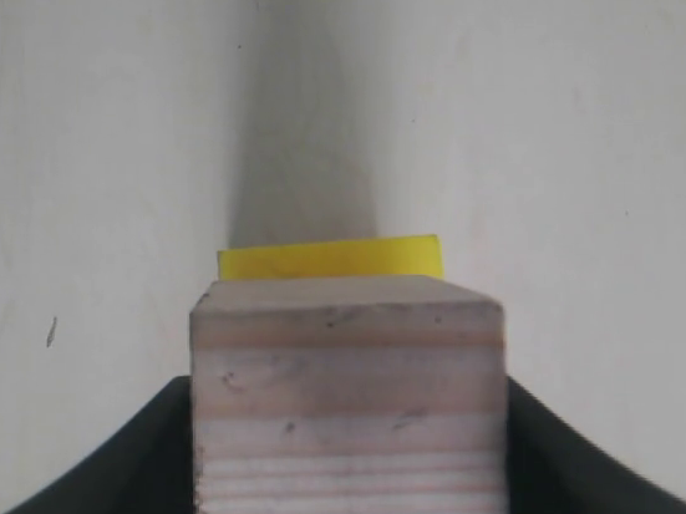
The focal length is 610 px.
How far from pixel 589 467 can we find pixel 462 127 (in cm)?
26.3

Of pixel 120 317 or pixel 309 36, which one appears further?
pixel 309 36

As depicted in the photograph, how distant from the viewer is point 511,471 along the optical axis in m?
0.099

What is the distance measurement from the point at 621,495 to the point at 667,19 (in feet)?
1.159

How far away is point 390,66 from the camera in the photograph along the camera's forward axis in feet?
1.059

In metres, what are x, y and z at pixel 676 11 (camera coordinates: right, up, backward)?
(0.189, 0.139, -0.353)

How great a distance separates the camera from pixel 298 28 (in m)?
0.317

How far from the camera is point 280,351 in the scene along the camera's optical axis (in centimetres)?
10.0

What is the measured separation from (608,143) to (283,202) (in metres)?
0.180

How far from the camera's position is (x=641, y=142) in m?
0.341

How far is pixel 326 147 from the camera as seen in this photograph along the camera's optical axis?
313mm

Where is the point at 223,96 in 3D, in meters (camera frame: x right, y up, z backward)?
(-0.060, 0.081, -0.308)

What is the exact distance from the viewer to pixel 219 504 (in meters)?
0.099

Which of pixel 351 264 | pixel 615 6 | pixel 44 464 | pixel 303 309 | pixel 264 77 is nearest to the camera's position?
pixel 303 309

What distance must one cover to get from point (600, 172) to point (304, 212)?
0.163 meters

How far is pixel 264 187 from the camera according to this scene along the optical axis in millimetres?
307

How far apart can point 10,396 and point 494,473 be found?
0.821 feet

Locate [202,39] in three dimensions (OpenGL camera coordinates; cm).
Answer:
(-7.1, 11.0, -30.9)

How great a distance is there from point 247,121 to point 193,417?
23.0 cm

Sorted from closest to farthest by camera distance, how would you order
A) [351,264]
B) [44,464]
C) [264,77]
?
[351,264], [44,464], [264,77]

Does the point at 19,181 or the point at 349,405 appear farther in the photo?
the point at 19,181

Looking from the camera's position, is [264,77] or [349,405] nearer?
[349,405]

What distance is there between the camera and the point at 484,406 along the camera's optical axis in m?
0.103
